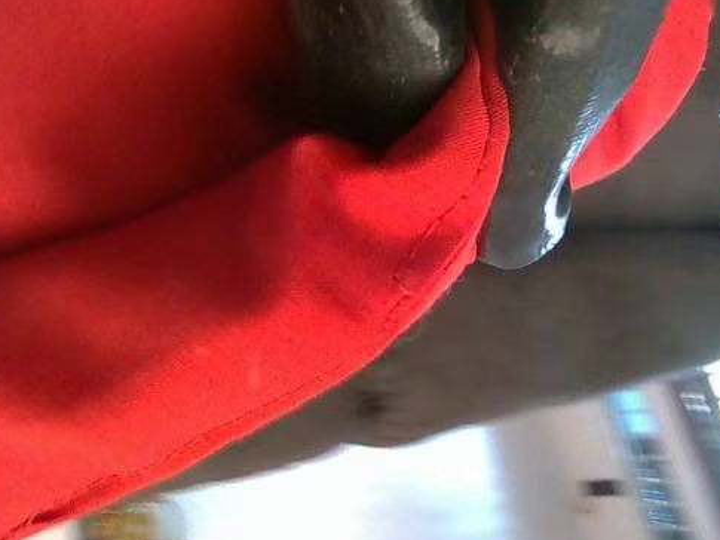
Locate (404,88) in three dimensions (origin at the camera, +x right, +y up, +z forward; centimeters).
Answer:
(0.4, 1.8, 5.7)

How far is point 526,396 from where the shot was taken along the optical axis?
0.71 metres

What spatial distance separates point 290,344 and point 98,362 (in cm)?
2.2

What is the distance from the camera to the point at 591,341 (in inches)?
28.89

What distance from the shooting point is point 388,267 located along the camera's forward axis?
61 millimetres

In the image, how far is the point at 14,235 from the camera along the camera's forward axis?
0.249ft

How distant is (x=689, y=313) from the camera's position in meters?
0.79

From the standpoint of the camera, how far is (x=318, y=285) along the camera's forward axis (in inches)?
2.39

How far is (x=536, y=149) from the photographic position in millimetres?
62

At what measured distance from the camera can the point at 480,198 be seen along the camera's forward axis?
60 millimetres

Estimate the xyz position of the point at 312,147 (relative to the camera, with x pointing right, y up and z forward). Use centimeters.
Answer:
(-0.5, 1.3, 6.1)

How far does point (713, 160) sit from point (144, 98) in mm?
950

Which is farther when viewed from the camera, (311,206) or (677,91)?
(677,91)

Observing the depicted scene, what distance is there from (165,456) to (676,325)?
0.84m

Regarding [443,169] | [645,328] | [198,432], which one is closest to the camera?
[443,169]

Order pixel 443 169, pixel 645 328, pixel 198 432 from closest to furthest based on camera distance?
pixel 443 169 → pixel 198 432 → pixel 645 328

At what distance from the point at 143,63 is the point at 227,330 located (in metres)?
0.03

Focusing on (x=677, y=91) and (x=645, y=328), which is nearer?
(x=677, y=91)

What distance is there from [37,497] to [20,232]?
0.121ft

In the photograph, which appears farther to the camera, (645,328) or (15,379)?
(645,328)

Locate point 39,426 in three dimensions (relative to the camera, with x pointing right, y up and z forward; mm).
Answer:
(-39, -19, 73)

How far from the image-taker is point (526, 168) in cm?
6.5
